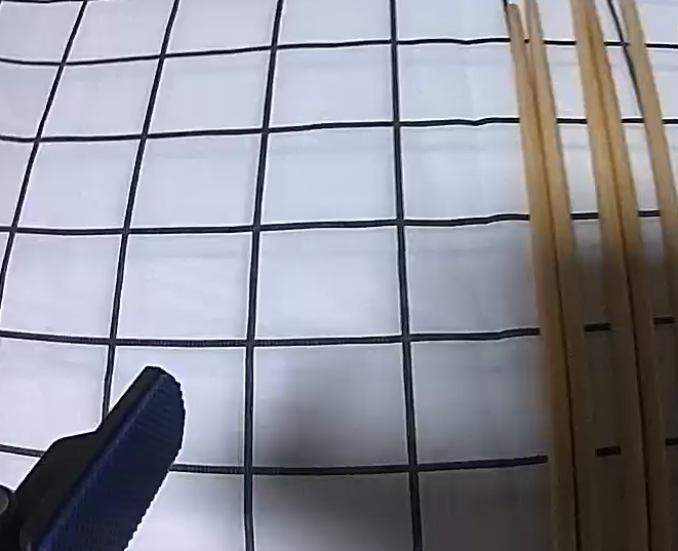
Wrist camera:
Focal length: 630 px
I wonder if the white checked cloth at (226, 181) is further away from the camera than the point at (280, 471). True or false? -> true
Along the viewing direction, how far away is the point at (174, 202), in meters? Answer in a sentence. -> The distance from the camera to the point at (174, 202) is 0.213 meters.
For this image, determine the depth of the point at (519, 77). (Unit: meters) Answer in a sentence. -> In camera coordinates, the point at (519, 77) has a depth of 0.218 meters.
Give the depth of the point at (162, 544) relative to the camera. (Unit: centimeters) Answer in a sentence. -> Relative to the camera, the point at (162, 544) sits at a depth of 17.0 centimeters.
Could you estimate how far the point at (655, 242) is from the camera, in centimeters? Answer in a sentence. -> The point at (655, 242) sits 18.9 centimeters from the camera.
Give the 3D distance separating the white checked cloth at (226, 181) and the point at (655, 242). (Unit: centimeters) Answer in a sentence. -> The distance from the white checked cloth at (226, 181) to the point at (655, 242) is 14.7 centimeters.
